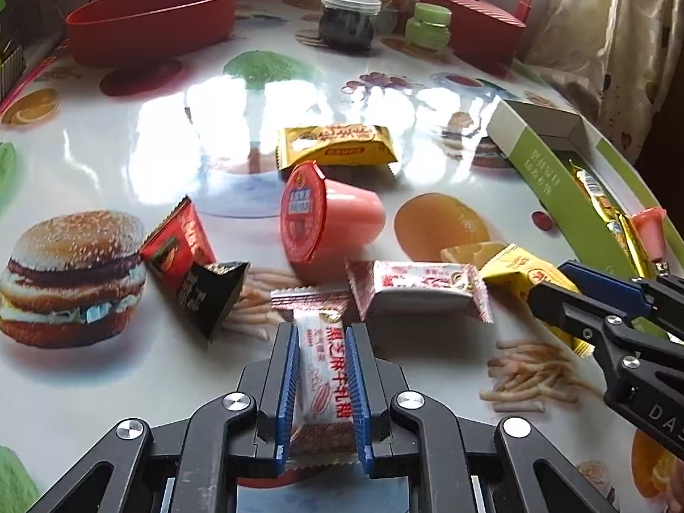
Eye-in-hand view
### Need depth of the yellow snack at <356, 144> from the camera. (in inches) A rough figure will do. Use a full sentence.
Seen from the camera, the yellow snack at <356, 144> lies at a depth of 8 in.

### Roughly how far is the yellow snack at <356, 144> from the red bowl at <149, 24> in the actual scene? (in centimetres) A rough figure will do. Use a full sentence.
The direct distance between the yellow snack at <356, 144> and the red bowl at <149, 24> works out to 25 cm.

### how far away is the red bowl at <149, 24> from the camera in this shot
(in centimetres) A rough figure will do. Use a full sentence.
The estimated depth of the red bowl at <149, 24> from the camera is 26 cm.

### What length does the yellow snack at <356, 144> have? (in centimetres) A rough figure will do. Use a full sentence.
The actual length of the yellow snack at <356, 144> is close to 7 cm.

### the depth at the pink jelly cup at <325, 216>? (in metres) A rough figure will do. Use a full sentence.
The pink jelly cup at <325, 216> has a depth from the camera of 0.14 m.

